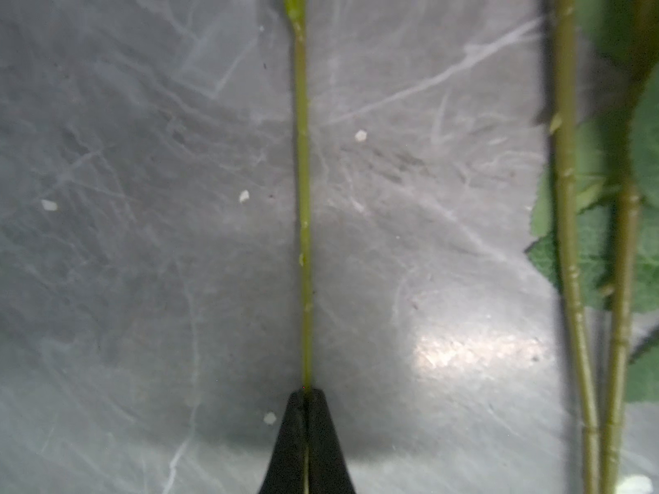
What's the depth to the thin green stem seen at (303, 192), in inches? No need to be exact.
3 in
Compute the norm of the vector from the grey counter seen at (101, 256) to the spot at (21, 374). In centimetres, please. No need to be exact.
6 cm
